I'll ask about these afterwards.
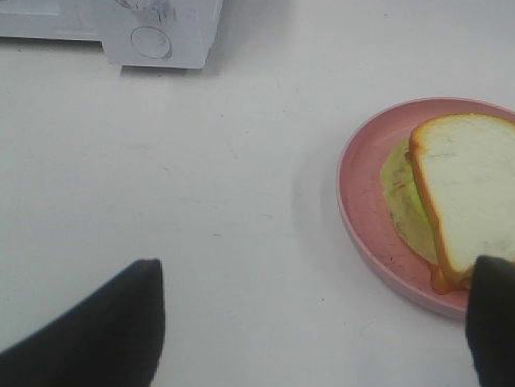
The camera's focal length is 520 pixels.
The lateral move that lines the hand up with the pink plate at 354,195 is 3.7 cm right.
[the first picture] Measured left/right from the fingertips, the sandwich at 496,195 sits 13.5 cm right.
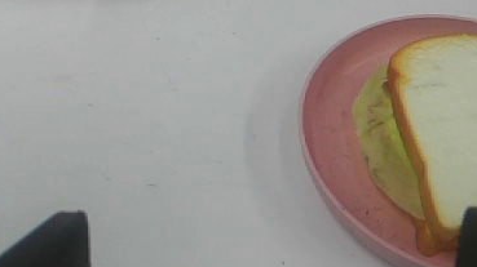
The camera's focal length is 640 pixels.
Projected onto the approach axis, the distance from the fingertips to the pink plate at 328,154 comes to 27.5 cm.
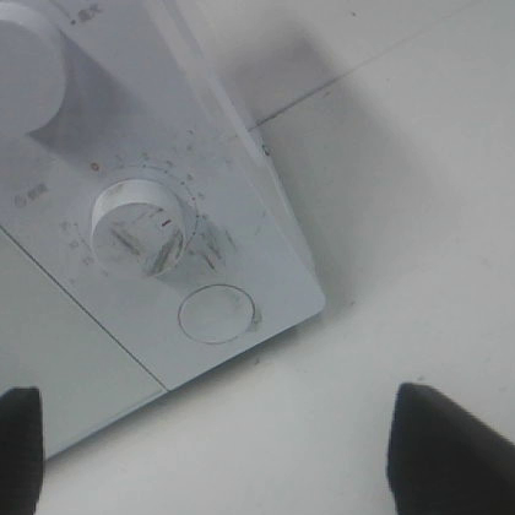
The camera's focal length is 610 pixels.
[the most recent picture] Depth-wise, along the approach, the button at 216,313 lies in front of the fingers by 15.4 cm.
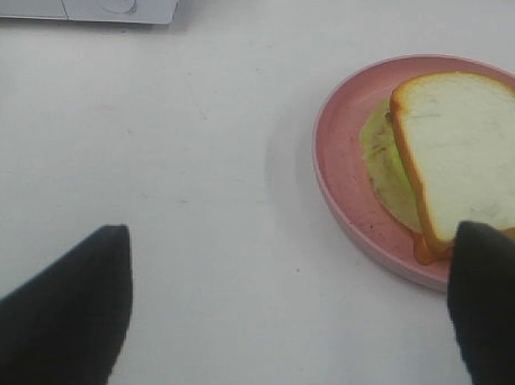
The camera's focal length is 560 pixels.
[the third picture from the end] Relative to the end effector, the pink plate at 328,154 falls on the right.
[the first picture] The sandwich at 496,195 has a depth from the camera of 38.1 cm.
